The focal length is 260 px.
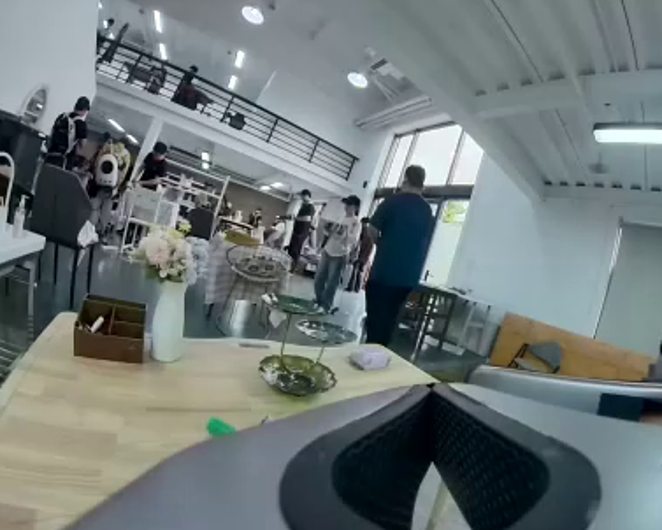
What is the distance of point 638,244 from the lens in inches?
68.89

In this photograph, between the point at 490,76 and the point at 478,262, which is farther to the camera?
the point at 478,262

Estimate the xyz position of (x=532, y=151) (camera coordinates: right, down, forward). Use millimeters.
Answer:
(2210, -1347, 2279)

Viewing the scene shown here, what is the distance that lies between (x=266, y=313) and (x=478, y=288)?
2905mm

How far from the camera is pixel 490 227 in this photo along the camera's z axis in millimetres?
3462

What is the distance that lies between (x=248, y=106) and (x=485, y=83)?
18.266 ft

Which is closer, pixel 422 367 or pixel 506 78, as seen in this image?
pixel 506 78

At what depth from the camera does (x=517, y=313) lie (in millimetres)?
2922

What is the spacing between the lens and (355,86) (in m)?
5.990

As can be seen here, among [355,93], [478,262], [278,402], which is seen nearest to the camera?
[278,402]

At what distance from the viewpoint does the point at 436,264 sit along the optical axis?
4470 millimetres

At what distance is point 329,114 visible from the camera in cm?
641.3

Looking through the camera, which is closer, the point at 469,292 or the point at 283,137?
the point at 469,292

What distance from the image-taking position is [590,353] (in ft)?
6.408

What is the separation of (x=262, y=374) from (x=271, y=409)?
116 millimetres

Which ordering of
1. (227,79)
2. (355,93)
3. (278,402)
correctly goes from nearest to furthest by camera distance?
(278,402) → (227,79) → (355,93)

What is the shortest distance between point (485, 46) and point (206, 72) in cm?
588.4

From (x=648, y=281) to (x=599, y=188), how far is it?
4.449 ft

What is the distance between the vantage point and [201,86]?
5.242 metres

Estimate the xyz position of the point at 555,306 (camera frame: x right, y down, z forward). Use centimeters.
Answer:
(275.5, 55.9, 250.3)

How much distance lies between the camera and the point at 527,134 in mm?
2035

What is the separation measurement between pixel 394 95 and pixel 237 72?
353.9 cm

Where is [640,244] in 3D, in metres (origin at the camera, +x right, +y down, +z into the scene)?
(3.545, -0.238, 1.729)
